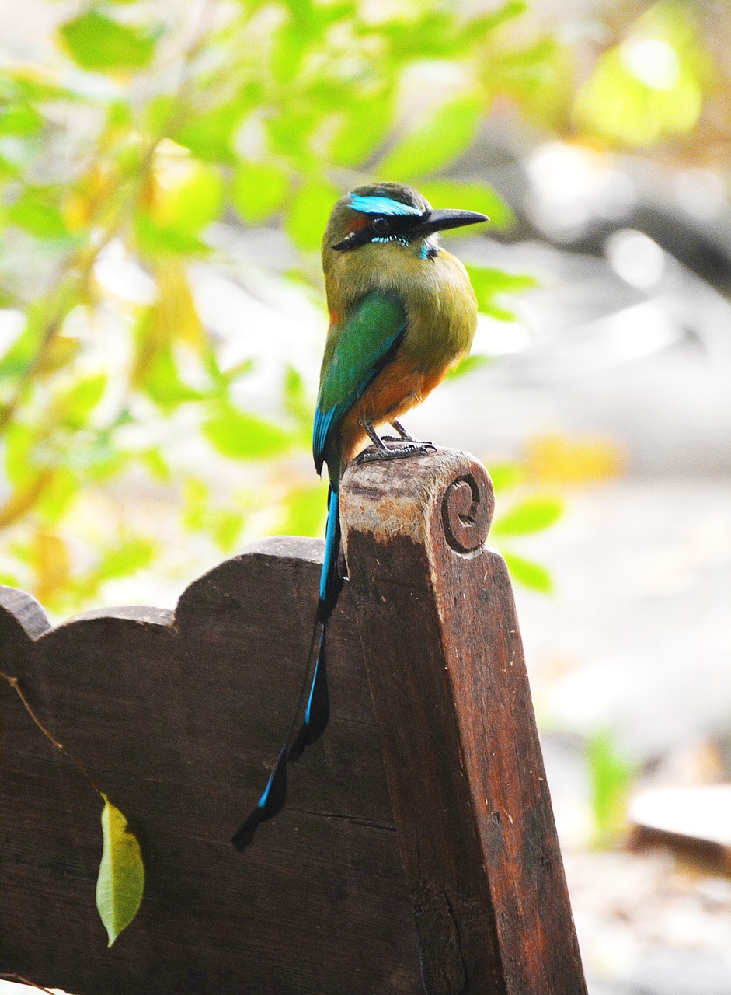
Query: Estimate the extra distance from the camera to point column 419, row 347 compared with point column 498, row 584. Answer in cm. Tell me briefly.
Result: About 11.0 cm further away.
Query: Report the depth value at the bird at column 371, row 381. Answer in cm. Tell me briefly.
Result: I'd say 76.5 cm.
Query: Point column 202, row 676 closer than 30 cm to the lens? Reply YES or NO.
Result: NO.
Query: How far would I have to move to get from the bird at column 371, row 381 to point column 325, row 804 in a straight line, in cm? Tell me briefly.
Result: 19.6 cm
